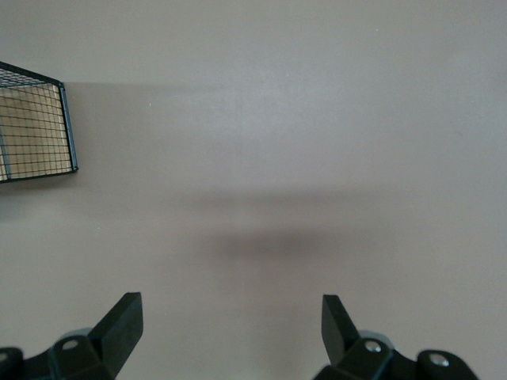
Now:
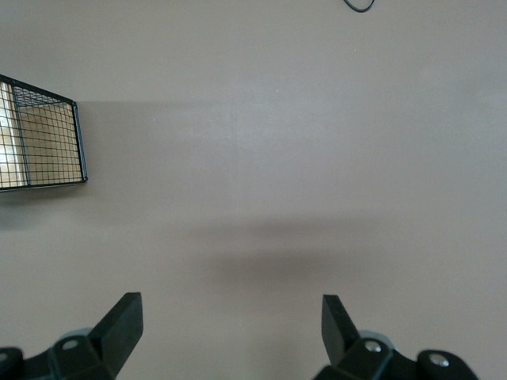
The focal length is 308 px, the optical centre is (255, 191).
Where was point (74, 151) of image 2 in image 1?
[62, 138]
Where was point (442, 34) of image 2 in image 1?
[477, 12]
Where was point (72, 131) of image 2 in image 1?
[59, 115]
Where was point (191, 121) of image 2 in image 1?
[191, 107]
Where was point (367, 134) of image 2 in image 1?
[385, 125]
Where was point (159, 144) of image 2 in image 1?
[156, 132]
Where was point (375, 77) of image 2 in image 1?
[398, 61]
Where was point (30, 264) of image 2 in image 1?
[18, 259]
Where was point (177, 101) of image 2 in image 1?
[175, 85]
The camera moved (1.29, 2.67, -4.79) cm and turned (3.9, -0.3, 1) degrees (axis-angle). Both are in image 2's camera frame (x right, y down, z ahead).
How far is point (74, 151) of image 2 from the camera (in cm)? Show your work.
Match in image 1: (62, 138)
Lens distortion: small
With the camera's turn undone = (62, 138) rotated by (-3.9, 0.3, -1) degrees = (65, 163)
Shift in y = 163 - 151 = 12 px
Pixels from centre = 163 - 191 = -28 px
Depth = (focal length * move down - pixels from centre * move ahead) / shift = (308 * 2.67 - (-28) * (-4.79)) / 12 = (822.36 - 134.12) / 12 = 688.24 / 12 = 57.4 cm
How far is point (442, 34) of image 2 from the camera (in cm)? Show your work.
Match in image 1: (477, 12)
Lens distortion: small
With the camera's turn undone = (477, 12) rotated by (-3.9, 0.3, -1) degrees = (468, 35)
Shift in x = 468 - 442 = 26 px
Pixels from centre = 468 - 255 = 213 px
Depth = (focal length * move right - pixels from centre * move ahead) / shift = (308 * 1.29 - 213 * (-4.79)) / 26 = (397.32 - (-1020.27)) / 26 = 1417.59 / 26 = 54.5 cm
